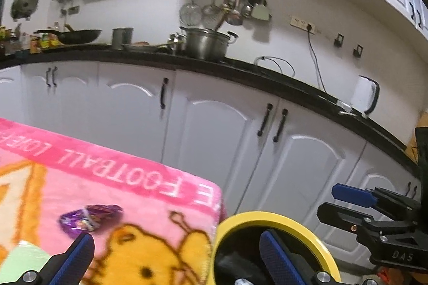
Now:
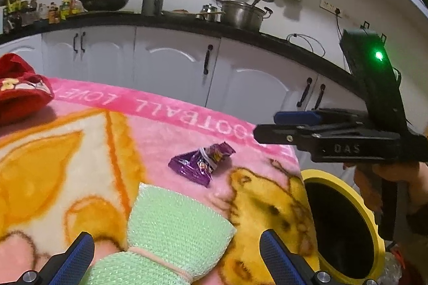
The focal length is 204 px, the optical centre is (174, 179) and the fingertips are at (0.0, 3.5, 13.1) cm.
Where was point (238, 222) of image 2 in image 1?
[100, 282]
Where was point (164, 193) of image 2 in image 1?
[27, 251]
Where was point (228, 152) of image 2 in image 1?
[105, 212]
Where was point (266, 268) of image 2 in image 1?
out of view
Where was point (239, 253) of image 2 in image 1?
out of view
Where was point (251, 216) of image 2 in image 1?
[116, 277]
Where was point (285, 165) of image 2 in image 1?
[189, 218]
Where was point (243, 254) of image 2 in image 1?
out of view
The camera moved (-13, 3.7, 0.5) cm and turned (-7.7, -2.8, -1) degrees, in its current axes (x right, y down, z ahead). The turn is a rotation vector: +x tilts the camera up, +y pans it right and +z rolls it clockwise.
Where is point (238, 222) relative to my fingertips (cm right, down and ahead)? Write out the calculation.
In image 1: (100, 282)
Lens distortion: too large to triangulate
Depth by eye ≈ 18.6 cm
Right of the camera ≈ 6.2 cm
Down from the camera ≈ 4.1 cm
Offset = (right, down, depth) − fingertips = (6.2, 4.1, 18.6) − (0.0, 3.5, 13.1) = (6.2, 0.6, 5.5) cm
If I closed now, would that point be between the fingertips? no
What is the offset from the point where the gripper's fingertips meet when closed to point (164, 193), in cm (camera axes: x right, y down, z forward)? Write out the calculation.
In image 1: (27, 251)
Lens distortion: too large to triangulate
Depth by eye ≈ 16.4 cm
Right of the camera = (x − centre x) × depth / focal length = (164 − 174) × 16.4 / 204 = -0.8 cm
Down from the camera = (y − centre y) × depth / focal length = (193 − 179) × 16.4 / 204 = 1.1 cm
Offset = (right, down, depth) − fingertips = (-0.8, 1.1, 16.4) − (0.0, 3.5, 13.1) = (-0.8, -2.4, 3.3) cm
If I closed now, would that point be between the fingertips? no
